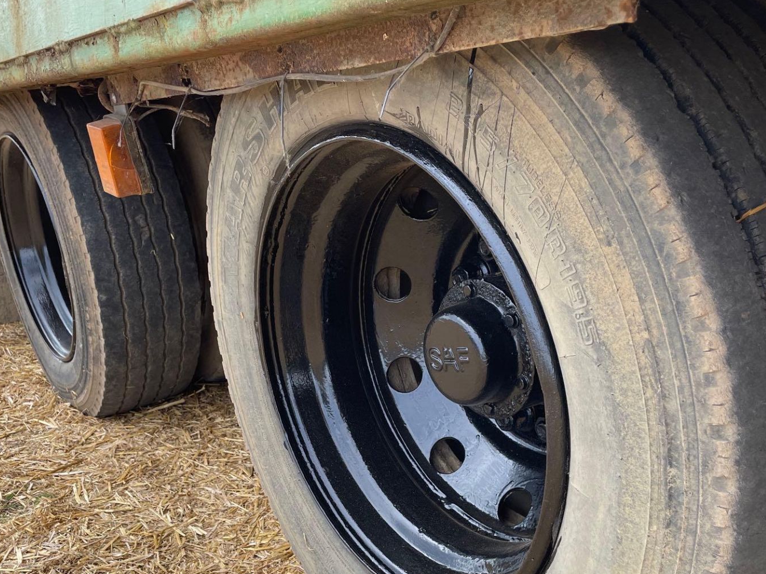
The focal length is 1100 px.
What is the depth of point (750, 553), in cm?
115.3
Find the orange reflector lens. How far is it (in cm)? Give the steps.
Pixel: (114, 159)
Edge pixels: (99, 120), (127, 197)
Apparent size = √((127 − 99)² + (197 − 120)²) = 82 px
True size ≈ 14.5 cm
Depth = focal length × true size ÷ apparent size = 1100 × 14.5 ÷ 82 = 194.5 cm
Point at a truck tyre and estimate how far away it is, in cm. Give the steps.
Pixel: (91, 256)
Edge pixels: (21, 94), (152, 402)
Apparent size = √((152 − 21)² + (402 − 94)²) = 335 px
True size ≈ 74.4 cm
Depth = focal length × true size ÷ apparent size = 1100 × 74.4 ÷ 335 = 244.3 cm
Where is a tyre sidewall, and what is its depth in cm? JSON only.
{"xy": [606, 432], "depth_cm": 120.2}
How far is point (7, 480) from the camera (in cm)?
238.3
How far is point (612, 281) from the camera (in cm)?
115.1
